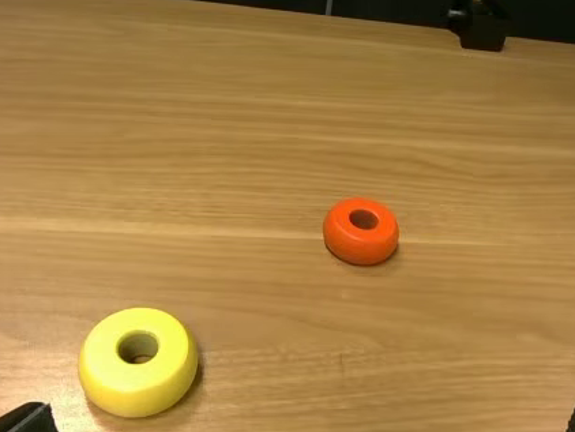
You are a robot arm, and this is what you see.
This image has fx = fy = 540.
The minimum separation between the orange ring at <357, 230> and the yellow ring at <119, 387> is 10.1 cm.
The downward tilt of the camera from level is 40°.
